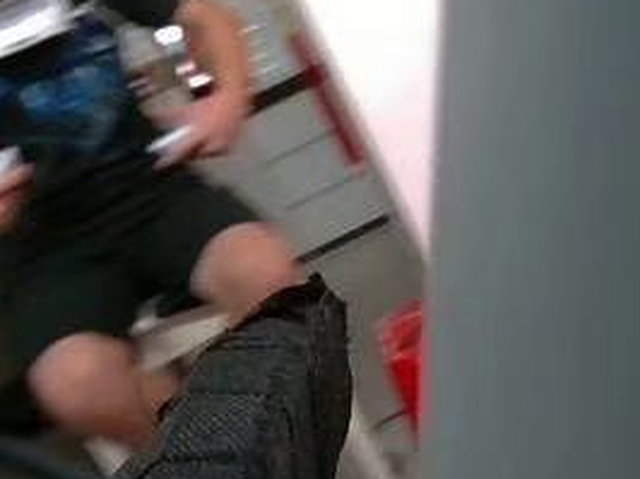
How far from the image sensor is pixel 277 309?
10.2 cm

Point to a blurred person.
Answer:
(54,174)

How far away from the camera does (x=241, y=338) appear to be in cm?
9.6

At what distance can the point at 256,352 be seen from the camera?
0.090 meters

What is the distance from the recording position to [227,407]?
0.263ft

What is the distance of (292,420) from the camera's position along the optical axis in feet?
0.264

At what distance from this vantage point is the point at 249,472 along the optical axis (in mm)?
72
